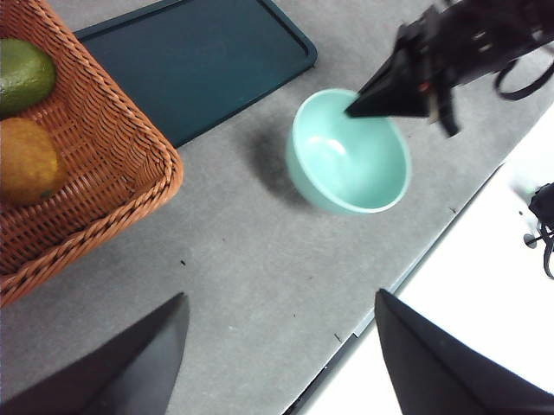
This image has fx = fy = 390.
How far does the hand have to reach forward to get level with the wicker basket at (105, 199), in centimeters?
22.5 centimeters

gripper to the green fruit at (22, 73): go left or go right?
left

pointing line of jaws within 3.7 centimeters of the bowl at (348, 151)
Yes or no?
no

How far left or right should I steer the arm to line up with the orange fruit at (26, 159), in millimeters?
193 millimeters left

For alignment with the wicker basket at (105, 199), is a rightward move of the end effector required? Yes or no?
no

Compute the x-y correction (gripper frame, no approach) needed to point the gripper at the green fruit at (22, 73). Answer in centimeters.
21.3 centimeters left, then 6.2 centimeters up

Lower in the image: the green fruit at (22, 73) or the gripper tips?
the gripper tips

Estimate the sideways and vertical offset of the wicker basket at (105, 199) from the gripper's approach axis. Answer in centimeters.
15.9 centimeters left, then 4.4 centimeters down

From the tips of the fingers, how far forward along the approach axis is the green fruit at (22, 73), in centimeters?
23.2 centimeters

